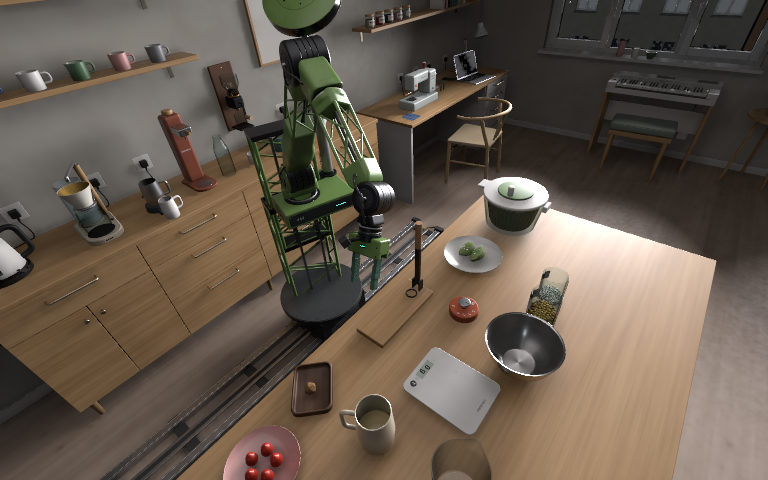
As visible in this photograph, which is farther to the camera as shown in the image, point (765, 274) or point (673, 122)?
point (673, 122)

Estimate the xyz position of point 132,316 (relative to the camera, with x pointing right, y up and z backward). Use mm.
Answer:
(-1257, -382, -1852)

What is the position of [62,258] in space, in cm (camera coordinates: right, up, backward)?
(-143.4, -8.3, -165.2)

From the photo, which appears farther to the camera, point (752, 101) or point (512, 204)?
point (752, 101)

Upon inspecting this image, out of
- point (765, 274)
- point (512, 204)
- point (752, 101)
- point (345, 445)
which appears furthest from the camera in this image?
point (752, 101)

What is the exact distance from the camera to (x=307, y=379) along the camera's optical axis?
106.4cm

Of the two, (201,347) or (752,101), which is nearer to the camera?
(201,347)

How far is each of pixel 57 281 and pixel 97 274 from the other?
141 mm

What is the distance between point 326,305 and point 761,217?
345.9 cm

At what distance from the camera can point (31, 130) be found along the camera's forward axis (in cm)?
165.8

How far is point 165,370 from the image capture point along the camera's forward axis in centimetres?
216.6

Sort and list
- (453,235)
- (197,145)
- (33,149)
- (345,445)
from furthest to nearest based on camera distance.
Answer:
(197,145) → (33,149) → (453,235) → (345,445)

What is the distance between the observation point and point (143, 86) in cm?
192.8

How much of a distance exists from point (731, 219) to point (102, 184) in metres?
4.347

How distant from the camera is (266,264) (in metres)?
2.421

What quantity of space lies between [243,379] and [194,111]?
1574 millimetres

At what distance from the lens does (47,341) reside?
160.0 cm

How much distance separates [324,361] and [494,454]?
20.01 inches

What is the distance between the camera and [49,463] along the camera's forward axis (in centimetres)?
179.7

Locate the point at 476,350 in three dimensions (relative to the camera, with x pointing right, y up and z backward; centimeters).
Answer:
(27.8, -33.2, -111.2)

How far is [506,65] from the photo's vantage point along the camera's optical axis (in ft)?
14.238

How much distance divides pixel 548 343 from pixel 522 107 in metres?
4.088

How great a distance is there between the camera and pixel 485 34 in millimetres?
3674
